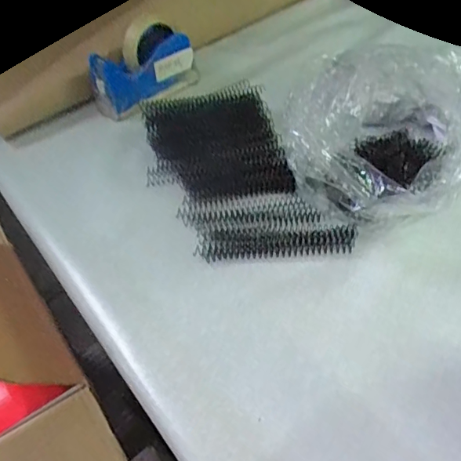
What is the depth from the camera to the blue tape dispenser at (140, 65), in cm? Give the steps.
Opposite edges: (92, 89), (189, 40)
Physical span across the view ~ 16.4 cm
Apparent span = sqrt((189 - 92)**2 + (89 - 40)**2) = 109 px
Focal length ~ 480 px
Distance = focal length * physical span / apparent span = 480 * 16.4 / 109 = 72.2 cm
